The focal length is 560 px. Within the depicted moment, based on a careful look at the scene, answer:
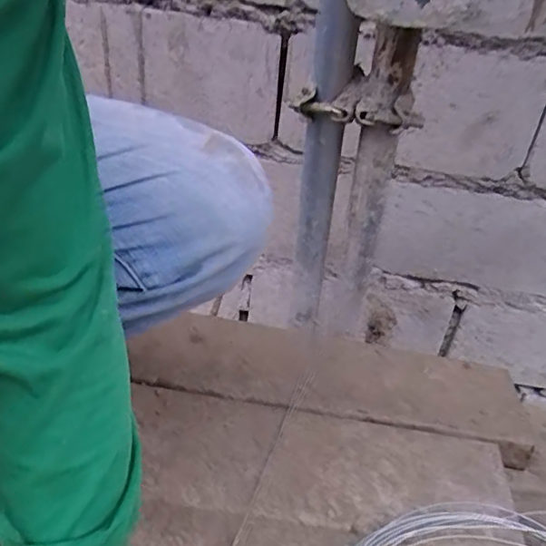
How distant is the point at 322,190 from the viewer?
0.730 m

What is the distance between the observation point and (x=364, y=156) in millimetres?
689

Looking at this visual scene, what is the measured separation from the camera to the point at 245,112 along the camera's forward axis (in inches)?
35.02

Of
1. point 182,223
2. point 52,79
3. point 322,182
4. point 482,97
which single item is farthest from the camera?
point 482,97

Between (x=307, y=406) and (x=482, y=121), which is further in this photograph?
(x=482, y=121)

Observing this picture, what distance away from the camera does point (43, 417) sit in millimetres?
327

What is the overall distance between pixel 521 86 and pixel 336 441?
0.548m

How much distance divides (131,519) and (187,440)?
0.277 meters

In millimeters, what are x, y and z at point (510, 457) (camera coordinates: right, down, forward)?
(303, 236, 722)

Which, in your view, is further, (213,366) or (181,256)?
(213,366)

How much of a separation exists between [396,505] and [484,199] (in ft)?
1.956

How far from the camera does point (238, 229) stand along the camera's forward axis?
402 millimetres

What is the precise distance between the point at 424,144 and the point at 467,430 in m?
0.456

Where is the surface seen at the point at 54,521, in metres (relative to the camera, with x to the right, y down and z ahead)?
(-0.137, 0.155, 0.354)

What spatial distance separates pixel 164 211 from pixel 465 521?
457mm

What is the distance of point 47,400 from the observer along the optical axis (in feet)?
1.061

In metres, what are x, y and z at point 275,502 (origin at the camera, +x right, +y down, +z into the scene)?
(0.002, 0.241, 0.592)

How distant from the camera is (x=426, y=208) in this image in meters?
1.031

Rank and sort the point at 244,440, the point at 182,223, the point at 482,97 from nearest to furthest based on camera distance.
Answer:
the point at 182,223 → the point at 244,440 → the point at 482,97

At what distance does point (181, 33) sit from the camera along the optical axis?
81.2 centimetres

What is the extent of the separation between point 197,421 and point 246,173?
361mm

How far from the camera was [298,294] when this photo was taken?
836mm

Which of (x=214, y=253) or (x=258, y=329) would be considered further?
(x=258, y=329)
